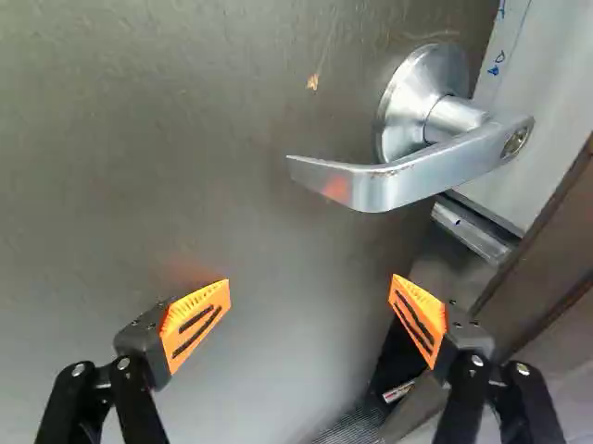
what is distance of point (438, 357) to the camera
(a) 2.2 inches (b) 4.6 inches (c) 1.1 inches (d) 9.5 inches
b
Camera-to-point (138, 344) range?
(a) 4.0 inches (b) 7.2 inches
a
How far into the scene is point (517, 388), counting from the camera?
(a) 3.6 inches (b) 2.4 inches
a
